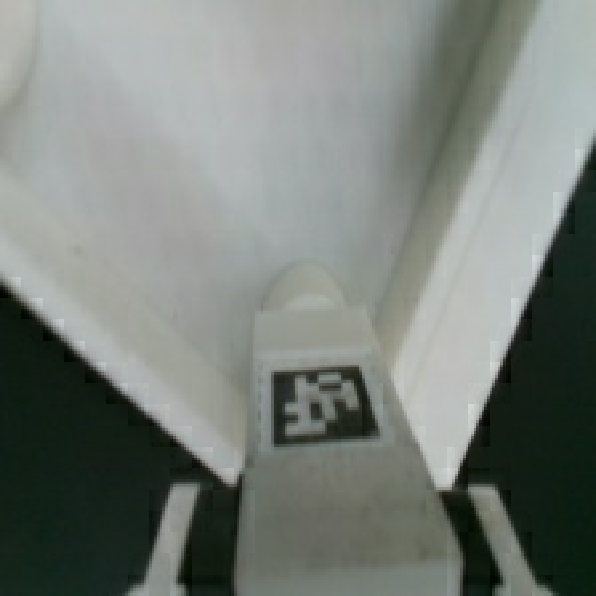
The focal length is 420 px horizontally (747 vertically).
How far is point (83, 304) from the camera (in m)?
0.114
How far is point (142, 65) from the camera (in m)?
0.130
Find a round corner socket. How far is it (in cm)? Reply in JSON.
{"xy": [304, 286], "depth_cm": 13.5}
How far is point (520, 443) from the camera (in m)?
0.160
